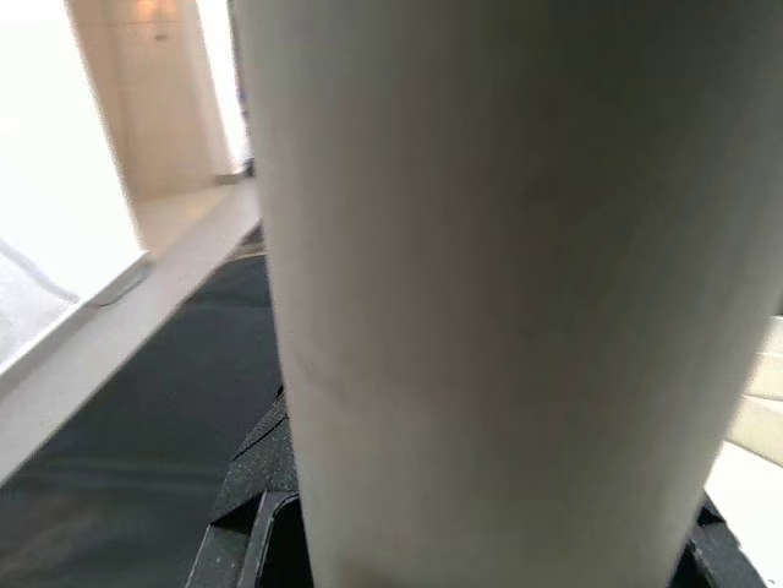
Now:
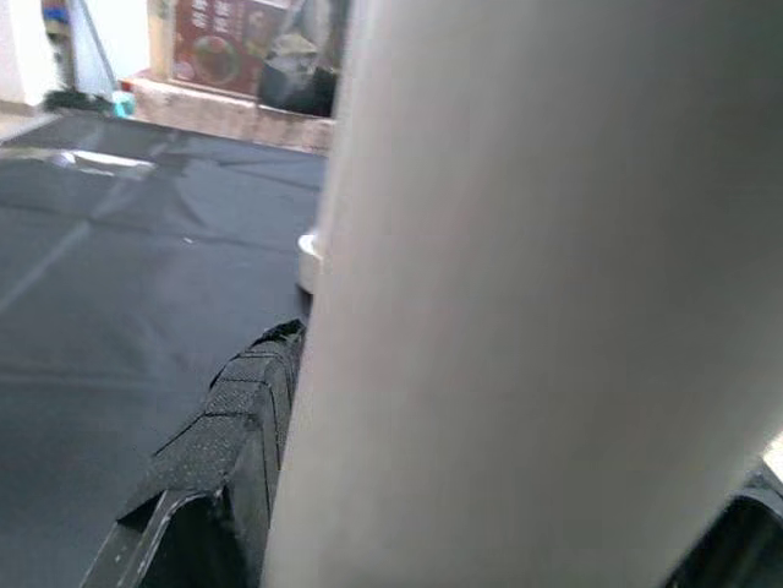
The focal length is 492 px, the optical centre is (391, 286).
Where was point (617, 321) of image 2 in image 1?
out of view
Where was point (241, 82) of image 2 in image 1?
hidden
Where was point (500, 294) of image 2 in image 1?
out of view
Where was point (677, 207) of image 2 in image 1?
out of view
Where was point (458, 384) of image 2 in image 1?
out of view
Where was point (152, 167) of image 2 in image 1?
hidden
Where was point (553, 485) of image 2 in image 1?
out of view
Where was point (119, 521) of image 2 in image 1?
on the gripper
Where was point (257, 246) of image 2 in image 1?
hidden
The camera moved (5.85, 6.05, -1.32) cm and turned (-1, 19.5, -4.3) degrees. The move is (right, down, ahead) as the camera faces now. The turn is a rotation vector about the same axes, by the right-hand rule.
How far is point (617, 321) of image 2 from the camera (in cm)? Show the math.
Same point in image 1: out of view, so can't triangulate
Depth by eye ≈ 4.6 cm
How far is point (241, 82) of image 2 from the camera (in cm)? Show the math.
Same point in image 1: hidden, so can't triangulate
Depth by eye ≈ 102.6 cm
